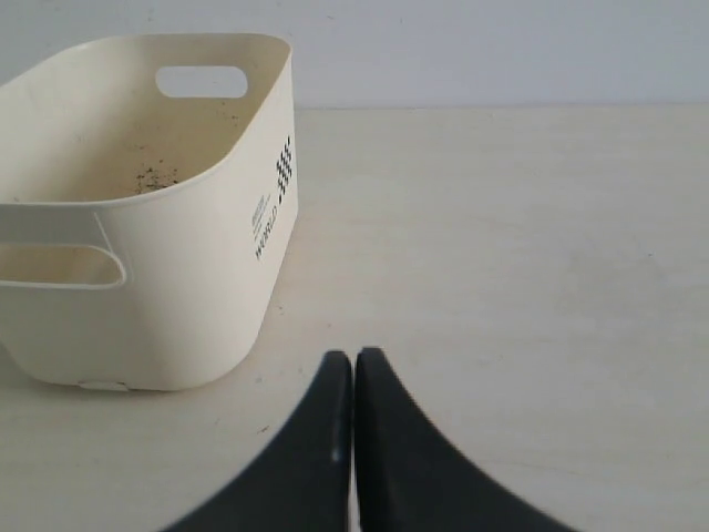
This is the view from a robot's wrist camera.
<question>How far away does the surface at (91, 62) sit from the point where this was shot?
1: 73.5 inches 2: 17.0 inches 3: 35.3 inches 4: 152.9 inches</question>
<answer>2</answer>
<question>What is the direct line distance between the surface at (462, 333) and the surface at (20, 213)?
1: 5.2 inches 2: 9.9 inches</question>
<answer>2</answer>
<question>Which one's further back, the surface at (20, 213) or the surface at (283, 163)?
1: the surface at (283, 163) 2: the surface at (20, 213)</question>
<answer>1</answer>
<question>So how far away from us is the surface at (230, 283) in this picture?
1: 11.6 inches 2: 7.5 inches</question>
<answer>1</answer>
<question>Tell me the distance from the camera to the surface at (188, 182).
1: 5.5 inches 2: 3.2 inches 3: 9.5 inches</question>
<answer>3</answer>
<question>how far between the surface at (283, 163) and the surface at (188, 182)
1: 5.6 inches 2: 2.6 inches</question>
<answer>1</answer>
